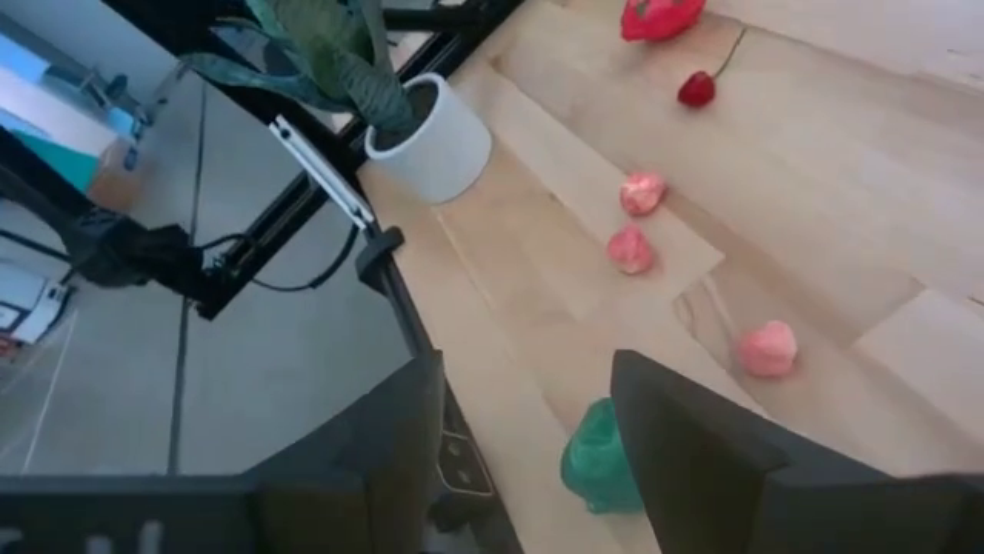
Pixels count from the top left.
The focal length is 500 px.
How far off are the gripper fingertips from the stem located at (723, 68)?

331 mm in a straight line.

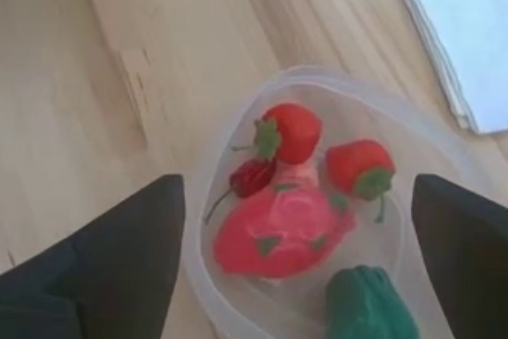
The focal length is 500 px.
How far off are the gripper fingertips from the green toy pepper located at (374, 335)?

170 mm in a straight line.

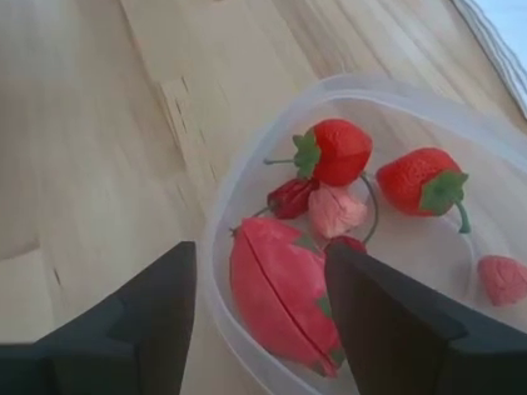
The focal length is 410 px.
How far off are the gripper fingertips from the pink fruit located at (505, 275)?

160 mm in a straight line.

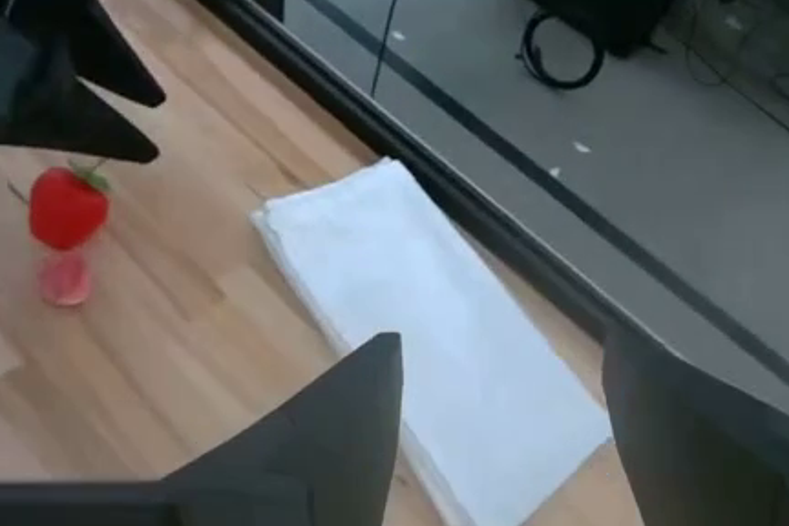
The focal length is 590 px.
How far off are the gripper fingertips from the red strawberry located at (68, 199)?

301 mm in a straight line.

